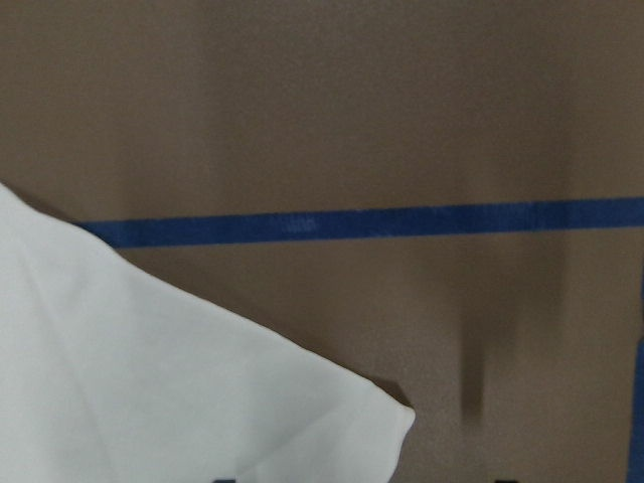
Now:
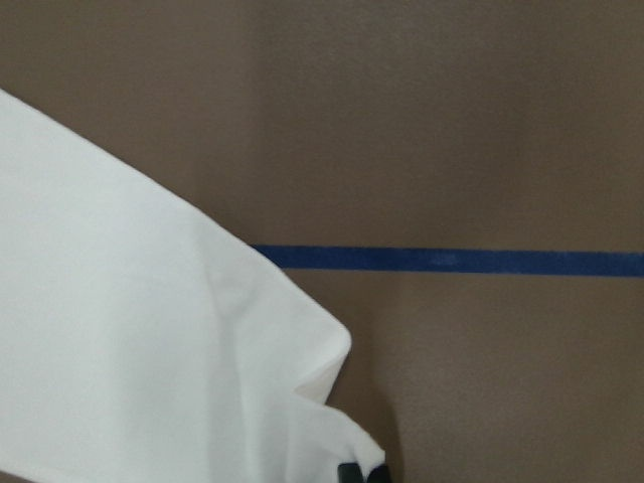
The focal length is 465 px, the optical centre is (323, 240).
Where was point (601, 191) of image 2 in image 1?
[479, 131]
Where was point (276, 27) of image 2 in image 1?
out of view
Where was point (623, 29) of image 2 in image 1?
out of view
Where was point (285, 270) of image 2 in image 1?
[115, 250]
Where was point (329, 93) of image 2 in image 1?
[140, 27]
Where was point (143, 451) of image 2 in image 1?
out of view
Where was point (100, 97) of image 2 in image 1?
out of view
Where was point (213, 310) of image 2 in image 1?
[37, 303]
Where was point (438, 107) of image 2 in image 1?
[274, 37]
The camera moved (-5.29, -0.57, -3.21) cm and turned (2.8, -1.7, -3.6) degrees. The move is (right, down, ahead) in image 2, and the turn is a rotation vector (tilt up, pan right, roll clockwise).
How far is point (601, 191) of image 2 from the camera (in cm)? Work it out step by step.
In image 1: (479, 131)
Lens distortion: small
Corrected for the turn = (479, 131) rotated by (-2.8, 1.7, 3.6) degrees = (499, 164)
Parallax in x = 499 − 601 = -102 px
Pixels from centre = 499 − 323 = 176 px
Depth = (focal length × move right − pixels from centre × move ahead) / parallax = (465 × (-5.29) − 176 × (-3.21)) / (-102) = (-2459.85 − (-564.96)) / (-102) = -1894.89 / (-102) = 18.6 cm
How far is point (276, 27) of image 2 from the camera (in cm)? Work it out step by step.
In image 1: out of view, so can't triangulate
Depth by eye ≈ 18.5 cm
